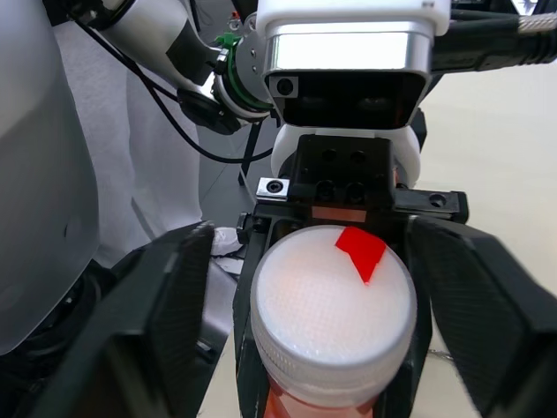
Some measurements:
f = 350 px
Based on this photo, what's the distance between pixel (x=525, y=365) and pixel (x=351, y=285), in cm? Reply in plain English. approx 4 centimetres
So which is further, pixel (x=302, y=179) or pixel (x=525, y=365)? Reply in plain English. Pixel (x=302, y=179) is the farther one.
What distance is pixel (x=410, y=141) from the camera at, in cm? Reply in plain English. Close to 13 centimetres.
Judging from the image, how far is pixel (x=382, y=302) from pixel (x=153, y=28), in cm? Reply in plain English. ~28 centimetres
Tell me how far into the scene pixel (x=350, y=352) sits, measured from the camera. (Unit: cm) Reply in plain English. The camera is 7 centimetres from pixel (x=350, y=352).
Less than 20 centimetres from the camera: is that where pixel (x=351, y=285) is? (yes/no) yes
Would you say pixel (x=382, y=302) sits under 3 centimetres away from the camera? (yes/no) no
